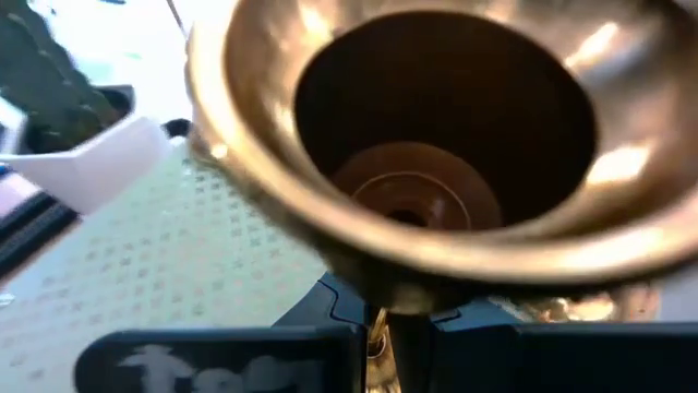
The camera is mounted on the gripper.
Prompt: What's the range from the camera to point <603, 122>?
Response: From the lens, point <603, 122> is about 8.6 cm away.

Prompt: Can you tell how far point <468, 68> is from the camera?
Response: Seen from the camera, point <468, 68> lies at a depth of 10.4 cm.

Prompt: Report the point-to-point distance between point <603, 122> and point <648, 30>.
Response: A string stretched from point <603, 122> to point <648, 30> would measure 2.2 cm.

